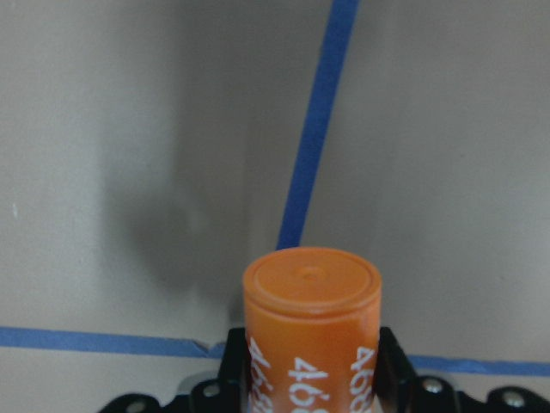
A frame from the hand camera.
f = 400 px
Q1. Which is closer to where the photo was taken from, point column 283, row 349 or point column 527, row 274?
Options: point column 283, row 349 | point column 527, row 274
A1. point column 283, row 349

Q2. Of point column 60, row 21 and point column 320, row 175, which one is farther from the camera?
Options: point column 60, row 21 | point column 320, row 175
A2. point column 320, row 175

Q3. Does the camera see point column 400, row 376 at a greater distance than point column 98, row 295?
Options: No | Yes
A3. No

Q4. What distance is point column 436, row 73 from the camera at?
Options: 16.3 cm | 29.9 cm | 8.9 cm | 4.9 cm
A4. 16.3 cm

